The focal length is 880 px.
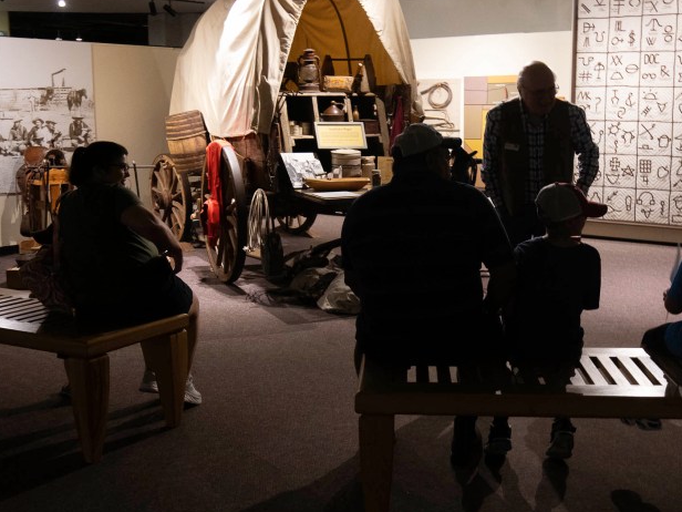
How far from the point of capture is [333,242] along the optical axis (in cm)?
636

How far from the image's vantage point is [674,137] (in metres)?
8.81

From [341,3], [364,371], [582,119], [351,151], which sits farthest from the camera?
[341,3]

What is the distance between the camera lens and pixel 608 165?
9.25 metres

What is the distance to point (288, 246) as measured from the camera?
8908 millimetres

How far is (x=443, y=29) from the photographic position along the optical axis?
1102 cm

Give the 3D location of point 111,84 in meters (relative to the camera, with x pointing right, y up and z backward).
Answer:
(-2.50, 1.86, -9.54)

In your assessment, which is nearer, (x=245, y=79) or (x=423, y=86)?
(x=245, y=79)

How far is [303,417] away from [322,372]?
70 centimetres

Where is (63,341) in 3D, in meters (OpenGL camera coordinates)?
(-1.05, -0.33, -3.33)

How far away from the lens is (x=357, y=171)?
653cm

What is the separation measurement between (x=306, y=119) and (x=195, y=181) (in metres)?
1.65

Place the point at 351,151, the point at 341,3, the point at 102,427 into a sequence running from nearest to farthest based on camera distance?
the point at 102,427 → the point at 351,151 → the point at 341,3

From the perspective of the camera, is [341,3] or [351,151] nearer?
[351,151]

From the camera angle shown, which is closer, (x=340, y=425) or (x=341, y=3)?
(x=340, y=425)

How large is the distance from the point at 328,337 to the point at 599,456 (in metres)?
2.22

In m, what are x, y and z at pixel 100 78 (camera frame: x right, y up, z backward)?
(-2.58, 1.91, -9.41)

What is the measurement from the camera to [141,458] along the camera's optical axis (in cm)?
346

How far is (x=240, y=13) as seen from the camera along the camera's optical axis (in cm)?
705

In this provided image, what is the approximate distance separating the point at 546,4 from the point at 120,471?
27.8ft

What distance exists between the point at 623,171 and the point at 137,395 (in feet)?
21.2

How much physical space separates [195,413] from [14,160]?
565cm

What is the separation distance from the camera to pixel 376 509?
266 cm
